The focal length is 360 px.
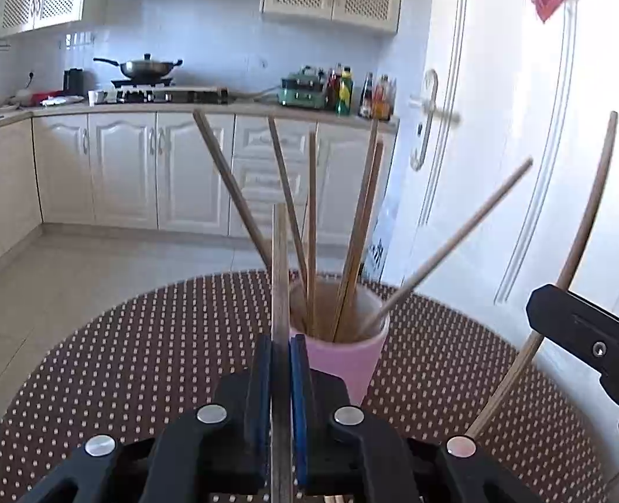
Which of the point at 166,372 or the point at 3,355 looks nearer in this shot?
the point at 166,372

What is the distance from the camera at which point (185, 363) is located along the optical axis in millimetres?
308

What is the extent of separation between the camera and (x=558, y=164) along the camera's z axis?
0.438 m

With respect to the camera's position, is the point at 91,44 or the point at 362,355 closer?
the point at 362,355

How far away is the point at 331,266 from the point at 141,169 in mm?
1110

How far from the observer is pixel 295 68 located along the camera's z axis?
1.981 m

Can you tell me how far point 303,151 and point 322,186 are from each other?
0.673 ft

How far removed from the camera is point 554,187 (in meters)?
0.448

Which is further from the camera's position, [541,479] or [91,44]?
[91,44]

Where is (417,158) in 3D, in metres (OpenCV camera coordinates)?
(0.260, -0.219, 0.817)

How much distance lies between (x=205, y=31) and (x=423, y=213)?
1.805 metres

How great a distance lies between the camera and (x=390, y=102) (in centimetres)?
175.9

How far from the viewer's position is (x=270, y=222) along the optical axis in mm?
1886

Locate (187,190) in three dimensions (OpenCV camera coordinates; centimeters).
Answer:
(-62.2, -31.8, 176.2)

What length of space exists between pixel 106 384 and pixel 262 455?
26.8cm

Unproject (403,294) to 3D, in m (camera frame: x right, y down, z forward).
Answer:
(0.061, 0.028, 0.228)

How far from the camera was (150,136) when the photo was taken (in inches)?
63.22

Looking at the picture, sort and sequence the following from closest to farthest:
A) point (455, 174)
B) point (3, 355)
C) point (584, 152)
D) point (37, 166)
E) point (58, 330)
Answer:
point (584, 152)
point (455, 174)
point (3, 355)
point (58, 330)
point (37, 166)

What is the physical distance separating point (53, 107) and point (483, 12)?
1981 millimetres

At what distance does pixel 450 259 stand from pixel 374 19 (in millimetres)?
1575

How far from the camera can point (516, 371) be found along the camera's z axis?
0.124 m

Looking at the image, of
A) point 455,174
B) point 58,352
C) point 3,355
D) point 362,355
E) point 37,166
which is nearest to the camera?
point 362,355

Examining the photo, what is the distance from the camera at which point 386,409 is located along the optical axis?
29.6cm
